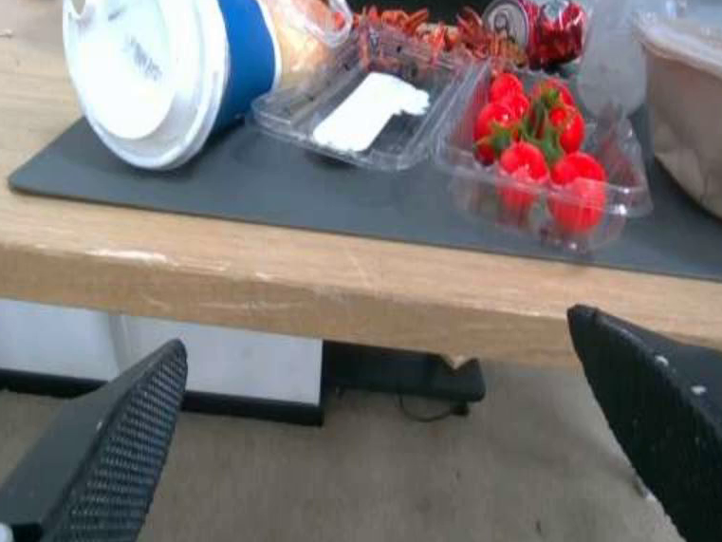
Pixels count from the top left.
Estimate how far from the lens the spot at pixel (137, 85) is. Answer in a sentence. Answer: The depth of the spot at pixel (137, 85) is 21 centimeters.
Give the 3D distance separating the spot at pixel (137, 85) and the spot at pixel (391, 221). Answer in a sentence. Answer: From the spot at pixel (137, 85) to the spot at pixel (391, 221) it is 13 centimeters.
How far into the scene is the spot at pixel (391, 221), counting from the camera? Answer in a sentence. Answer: The spot at pixel (391, 221) has a depth from the camera of 22 centimeters.
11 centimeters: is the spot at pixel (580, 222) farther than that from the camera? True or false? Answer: true
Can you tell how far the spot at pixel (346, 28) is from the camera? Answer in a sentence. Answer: The estimated depth of the spot at pixel (346, 28) from the camera is 31 centimeters.
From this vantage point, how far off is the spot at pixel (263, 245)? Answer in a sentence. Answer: From the viewpoint of this photo, the spot at pixel (263, 245) is 19 centimeters away.
